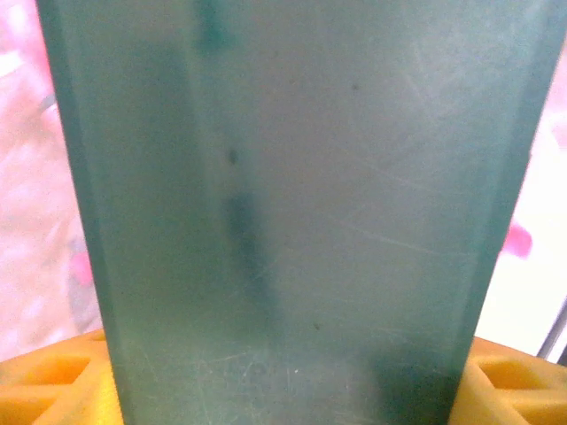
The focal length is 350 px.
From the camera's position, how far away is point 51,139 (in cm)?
32.2

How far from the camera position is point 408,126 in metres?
0.048

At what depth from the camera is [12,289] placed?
27.7cm

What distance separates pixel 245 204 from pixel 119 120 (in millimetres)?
21

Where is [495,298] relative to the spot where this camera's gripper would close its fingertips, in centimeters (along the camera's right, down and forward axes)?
(18.6, 3.7, 20.1)

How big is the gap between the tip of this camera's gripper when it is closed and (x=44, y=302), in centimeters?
26.2

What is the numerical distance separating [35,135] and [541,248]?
18.82 inches

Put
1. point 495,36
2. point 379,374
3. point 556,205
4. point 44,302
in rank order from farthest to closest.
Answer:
1. point 556,205
2. point 44,302
3. point 379,374
4. point 495,36

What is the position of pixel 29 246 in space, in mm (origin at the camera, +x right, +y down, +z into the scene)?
(-208, 26, 289)

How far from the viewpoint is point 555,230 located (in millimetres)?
320

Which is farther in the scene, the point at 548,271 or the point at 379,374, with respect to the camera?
the point at 548,271

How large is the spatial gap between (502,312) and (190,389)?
312 millimetres

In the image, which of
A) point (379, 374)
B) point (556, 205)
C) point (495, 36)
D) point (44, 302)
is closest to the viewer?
point (495, 36)

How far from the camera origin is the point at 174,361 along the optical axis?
2.38 inches

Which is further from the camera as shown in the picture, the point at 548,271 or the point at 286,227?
the point at 548,271

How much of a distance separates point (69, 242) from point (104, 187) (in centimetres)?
28.5

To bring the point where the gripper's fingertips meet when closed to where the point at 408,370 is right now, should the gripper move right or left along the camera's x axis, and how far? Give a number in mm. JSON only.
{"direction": "right", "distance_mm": 22}

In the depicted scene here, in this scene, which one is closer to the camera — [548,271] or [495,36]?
[495,36]

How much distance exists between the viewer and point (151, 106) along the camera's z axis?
4.7 centimetres

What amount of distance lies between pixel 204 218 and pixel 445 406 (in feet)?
0.173

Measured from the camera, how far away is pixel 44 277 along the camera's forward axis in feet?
0.922

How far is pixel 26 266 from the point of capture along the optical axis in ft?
0.929

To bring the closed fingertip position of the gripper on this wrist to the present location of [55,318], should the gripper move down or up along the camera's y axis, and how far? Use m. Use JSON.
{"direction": "down", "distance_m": 0.047}

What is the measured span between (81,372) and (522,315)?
1.109 feet

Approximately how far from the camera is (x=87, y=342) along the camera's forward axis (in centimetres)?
7.2

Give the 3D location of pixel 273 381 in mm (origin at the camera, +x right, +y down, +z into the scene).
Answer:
(-1, 29, 61)

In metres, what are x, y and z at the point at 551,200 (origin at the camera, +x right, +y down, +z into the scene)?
(0.262, -0.014, 0.330)
